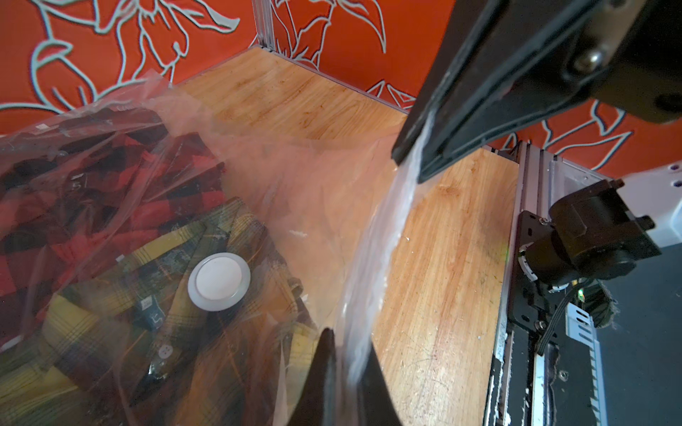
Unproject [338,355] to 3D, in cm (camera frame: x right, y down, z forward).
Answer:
(-0.2, 4.8, 8.2)

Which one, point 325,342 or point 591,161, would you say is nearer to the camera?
point 325,342

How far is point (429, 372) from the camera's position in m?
0.278

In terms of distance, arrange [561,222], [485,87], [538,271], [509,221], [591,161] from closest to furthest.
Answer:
1. [485,87]
2. [561,222]
3. [538,271]
4. [509,221]
5. [591,161]

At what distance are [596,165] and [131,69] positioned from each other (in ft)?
3.102

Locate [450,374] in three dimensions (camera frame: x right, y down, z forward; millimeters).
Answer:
(124, 184, 279)

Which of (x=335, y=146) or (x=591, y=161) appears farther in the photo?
(x=591, y=161)

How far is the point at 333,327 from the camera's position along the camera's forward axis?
10.78 inches

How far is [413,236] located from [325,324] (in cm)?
18.6

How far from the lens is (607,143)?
0.475 meters

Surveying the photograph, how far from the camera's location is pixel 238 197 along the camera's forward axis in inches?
13.35

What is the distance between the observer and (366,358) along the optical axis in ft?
0.251

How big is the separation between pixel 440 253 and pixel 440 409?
0.180 metres

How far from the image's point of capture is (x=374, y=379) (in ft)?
0.227

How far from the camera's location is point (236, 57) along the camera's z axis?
1.994 feet

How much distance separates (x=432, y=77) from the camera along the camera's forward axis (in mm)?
80

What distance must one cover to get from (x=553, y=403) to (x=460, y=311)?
0.410ft
